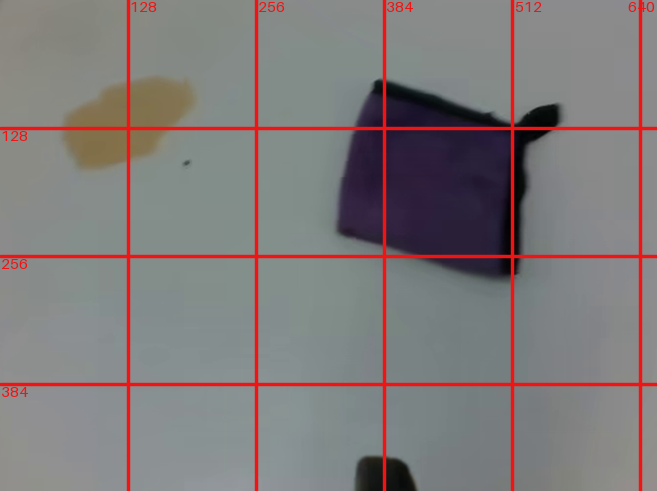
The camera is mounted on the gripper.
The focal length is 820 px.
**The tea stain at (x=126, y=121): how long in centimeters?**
8.8

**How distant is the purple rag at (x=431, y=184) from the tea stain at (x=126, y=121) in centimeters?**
19.9

